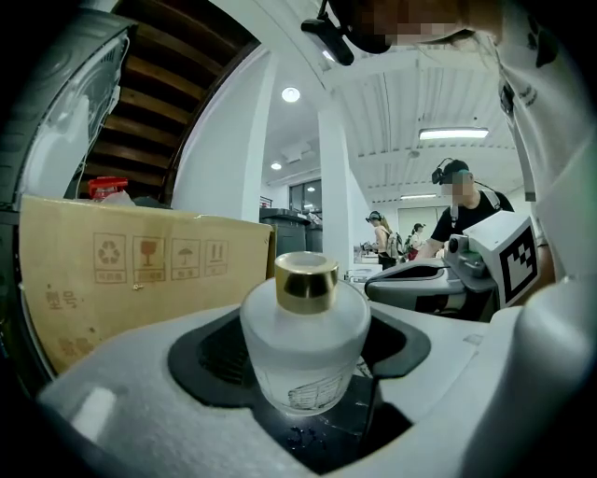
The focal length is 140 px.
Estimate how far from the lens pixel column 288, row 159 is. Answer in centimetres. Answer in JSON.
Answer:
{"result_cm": 542.1}
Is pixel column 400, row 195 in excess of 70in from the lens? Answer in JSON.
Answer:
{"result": true}
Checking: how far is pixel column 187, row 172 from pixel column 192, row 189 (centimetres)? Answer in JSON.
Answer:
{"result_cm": 45.3}
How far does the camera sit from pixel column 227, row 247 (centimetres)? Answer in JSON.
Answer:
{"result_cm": 26.7}
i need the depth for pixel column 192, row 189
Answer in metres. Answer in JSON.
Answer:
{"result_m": 0.950}
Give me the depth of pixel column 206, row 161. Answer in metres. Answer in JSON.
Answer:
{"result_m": 0.836}
